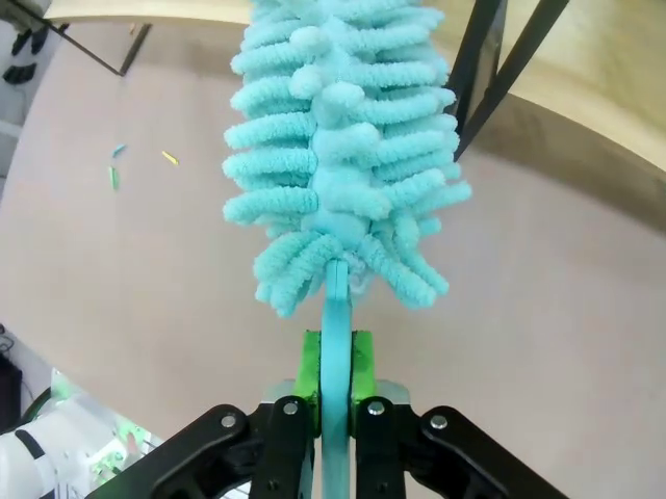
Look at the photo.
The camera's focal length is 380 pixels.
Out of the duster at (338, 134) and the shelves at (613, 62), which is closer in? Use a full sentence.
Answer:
Out of the duster at (338, 134) and the shelves at (613, 62), closest to the camera is the duster.
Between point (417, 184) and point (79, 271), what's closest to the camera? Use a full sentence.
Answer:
From the camera's viewpoint, the closer of point (417, 184) and point (79, 271) is point (417, 184).
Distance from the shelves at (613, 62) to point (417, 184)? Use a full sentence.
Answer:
The segment joining point (417, 184) and the shelves at (613, 62) has a length of 22.6 centimeters.
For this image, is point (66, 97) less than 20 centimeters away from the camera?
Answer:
No.
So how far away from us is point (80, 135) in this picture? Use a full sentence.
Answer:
Relative to the camera, point (80, 135) sits at a depth of 42.1 centimeters.
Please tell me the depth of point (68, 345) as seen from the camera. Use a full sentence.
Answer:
The range from the camera to point (68, 345) is 42.1 centimeters.
